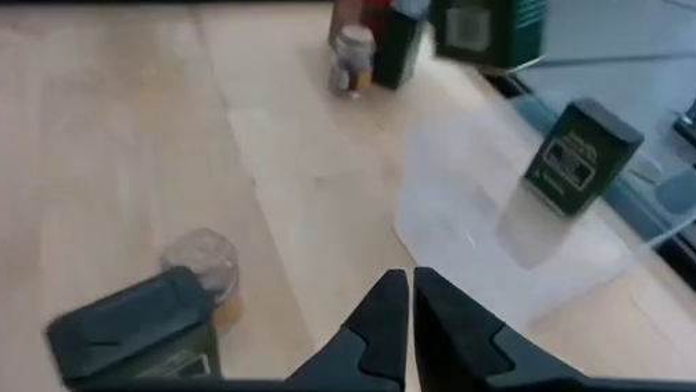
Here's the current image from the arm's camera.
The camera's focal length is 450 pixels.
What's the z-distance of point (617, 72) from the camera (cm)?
approximately 257.1 cm
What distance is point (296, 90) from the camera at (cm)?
approximately 44.9 cm
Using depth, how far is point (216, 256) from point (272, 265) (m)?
approximately 0.073 m
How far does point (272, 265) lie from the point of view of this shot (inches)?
approximately 12.0 in
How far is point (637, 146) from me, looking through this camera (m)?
approximately 0.327 m
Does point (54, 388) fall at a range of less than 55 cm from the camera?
yes
